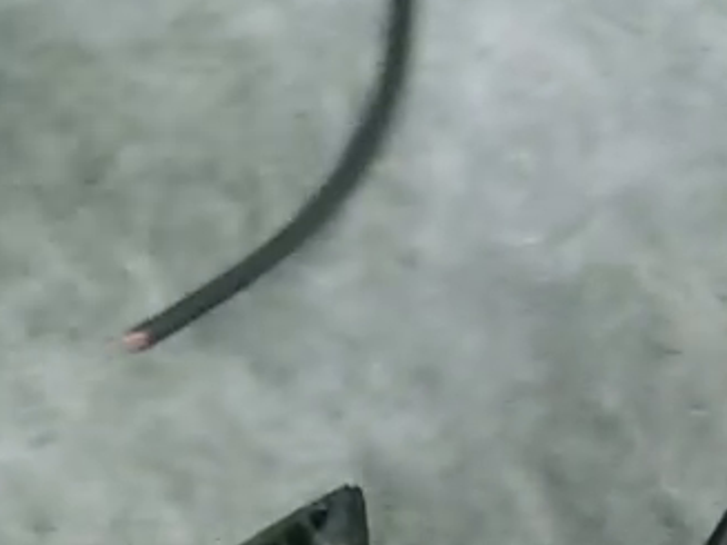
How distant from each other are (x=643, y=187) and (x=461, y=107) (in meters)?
0.037

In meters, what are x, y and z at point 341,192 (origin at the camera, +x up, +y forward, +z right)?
(0.013, 0.163, -0.003)

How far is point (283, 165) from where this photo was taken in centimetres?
16.4

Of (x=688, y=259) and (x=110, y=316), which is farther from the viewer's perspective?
(x=688, y=259)

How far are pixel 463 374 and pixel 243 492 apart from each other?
4.0 cm

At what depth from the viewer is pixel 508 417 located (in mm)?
163

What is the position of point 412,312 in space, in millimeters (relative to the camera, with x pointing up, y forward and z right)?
(-6, 163, 8)

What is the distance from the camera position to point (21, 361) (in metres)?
0.146

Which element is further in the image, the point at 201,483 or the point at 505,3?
the point at 505,3

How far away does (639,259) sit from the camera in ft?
0.583

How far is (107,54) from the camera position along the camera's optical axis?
162 millimetres

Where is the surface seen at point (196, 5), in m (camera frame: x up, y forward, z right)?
(0.042, 0.168, -0.026)

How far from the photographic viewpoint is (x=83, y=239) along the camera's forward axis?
0.153m

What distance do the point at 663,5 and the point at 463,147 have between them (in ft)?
0.176

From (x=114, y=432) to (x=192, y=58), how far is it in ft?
0.198

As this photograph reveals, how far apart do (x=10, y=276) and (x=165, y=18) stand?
48mm

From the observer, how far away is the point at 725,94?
19.3cm

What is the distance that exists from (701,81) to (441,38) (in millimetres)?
52

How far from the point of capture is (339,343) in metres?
0.159

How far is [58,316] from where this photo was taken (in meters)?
0.149
